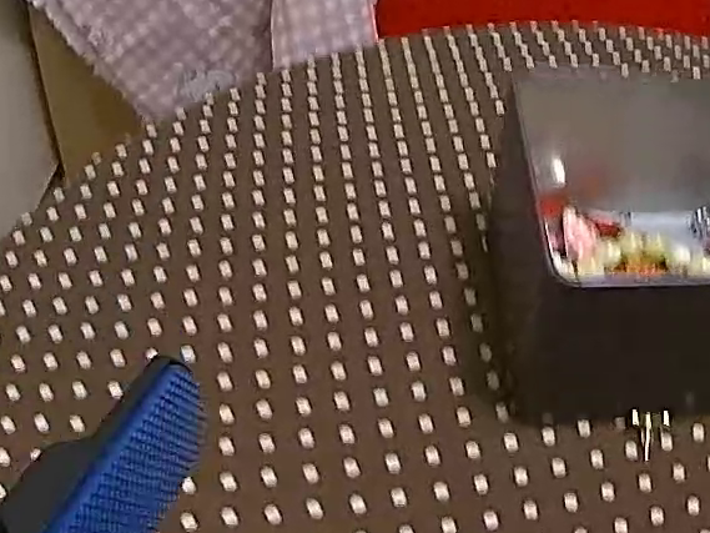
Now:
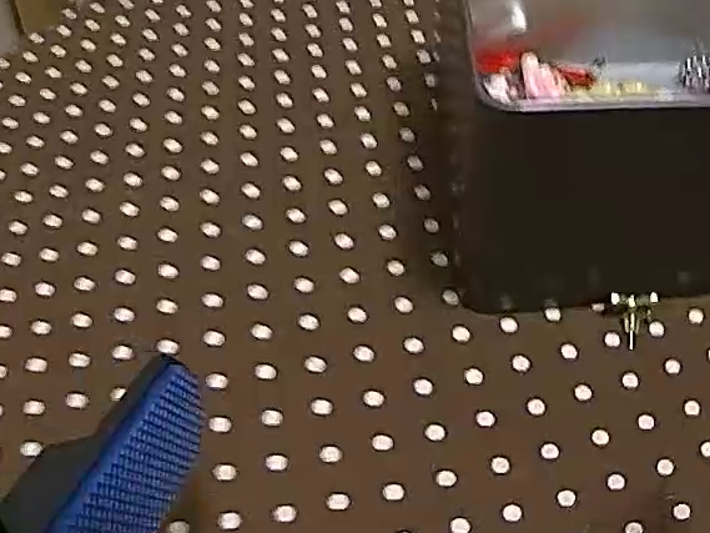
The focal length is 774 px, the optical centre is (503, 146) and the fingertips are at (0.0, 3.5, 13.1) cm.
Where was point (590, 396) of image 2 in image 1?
[613, 495]
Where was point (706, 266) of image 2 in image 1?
[708, 391]
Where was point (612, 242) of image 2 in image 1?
[637, 376]
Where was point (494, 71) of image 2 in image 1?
[544, 228]
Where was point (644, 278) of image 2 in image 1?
[659, 403]
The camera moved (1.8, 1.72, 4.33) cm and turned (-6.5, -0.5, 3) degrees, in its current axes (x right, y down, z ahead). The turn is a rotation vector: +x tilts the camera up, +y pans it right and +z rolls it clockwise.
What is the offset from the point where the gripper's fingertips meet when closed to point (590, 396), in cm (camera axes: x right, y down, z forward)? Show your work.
In image 1: (613, 495)
Lens distortion: too large to triangulate
Estimated depth ≈ 17.2 cm
Right of the camera ≈ 2.0 cm
Down from the camera ≈ 5.8 cm
From the fingertips = (right, down, depth) - fingertips = (2.0, 5.8, 17.2) - (0.0, 3.5, 13.1) = (2.0, 2.3, 4.1) cm
Is that point where the fingertips would close? no
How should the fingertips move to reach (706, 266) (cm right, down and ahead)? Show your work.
In image 1: (708, 391)
Lens distortion: too large to triangulate
Estimated depth ≈ 18.8 cm
Right of the camera ≈ 5.1 cm
Down from the camera ≈ 3.0 cm
From the fingertips = (right, down, depth) - fingertips = (5.1, 3.0, 18.8) - (0.0, 3.5, 13.1) = (5.1, -0.5, 5.7) cm
Is that point where the fingertips would close? no
